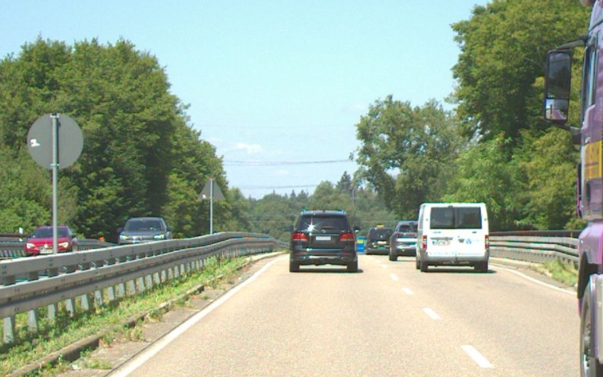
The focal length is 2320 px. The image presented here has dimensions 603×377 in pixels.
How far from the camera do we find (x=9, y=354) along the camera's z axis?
23.0 m

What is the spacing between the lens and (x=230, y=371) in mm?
23061

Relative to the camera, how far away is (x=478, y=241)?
6482 centimetres

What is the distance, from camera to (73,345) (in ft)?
77.9

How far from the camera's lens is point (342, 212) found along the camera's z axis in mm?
63976

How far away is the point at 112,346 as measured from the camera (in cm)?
2594

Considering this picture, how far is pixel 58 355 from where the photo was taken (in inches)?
917

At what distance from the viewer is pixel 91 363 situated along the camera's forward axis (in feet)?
77.6

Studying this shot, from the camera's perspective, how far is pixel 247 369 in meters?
23.5
